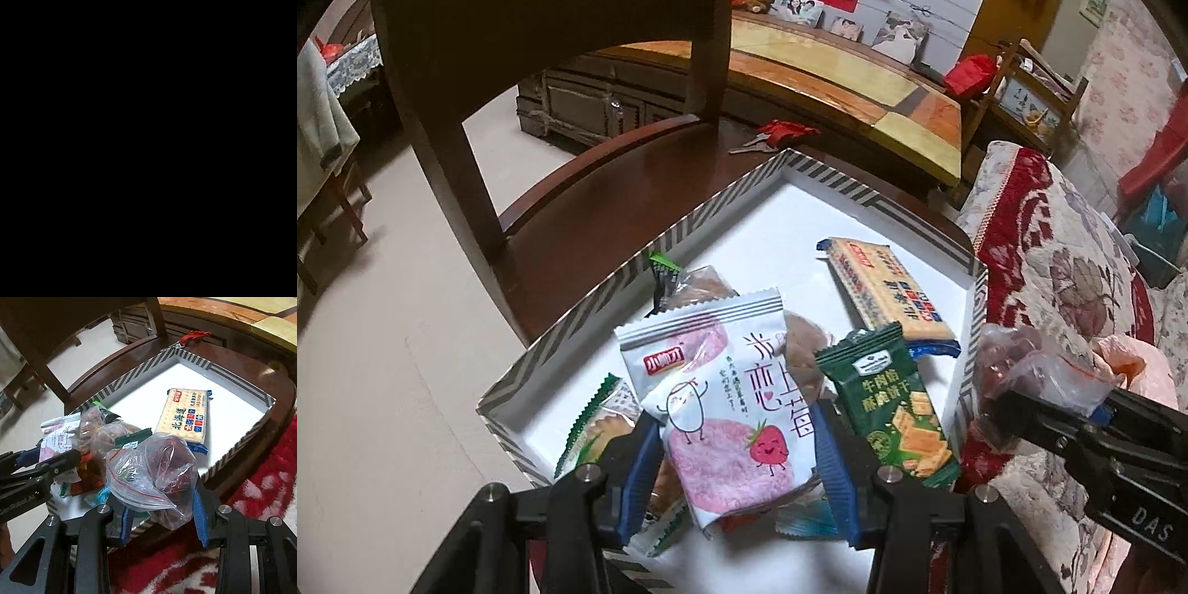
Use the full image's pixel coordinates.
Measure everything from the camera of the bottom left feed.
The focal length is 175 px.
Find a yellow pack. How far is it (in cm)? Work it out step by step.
Location: (185, 420)
Opposite edges: (160, 419), (206, 422)
Size in the image = √((206 − 160)² + (422 − 419)²) = 46 px
Physical size ≈ 5.6 cm
Depth = focal length × physical size / size in the image = 175 × 5.6 / 46 = 21.3 cm
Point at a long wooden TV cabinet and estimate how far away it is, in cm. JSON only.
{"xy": [236, 307], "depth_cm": 44.2}
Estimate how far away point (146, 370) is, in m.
0.31
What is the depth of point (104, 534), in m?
0.07
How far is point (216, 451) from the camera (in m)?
0.21
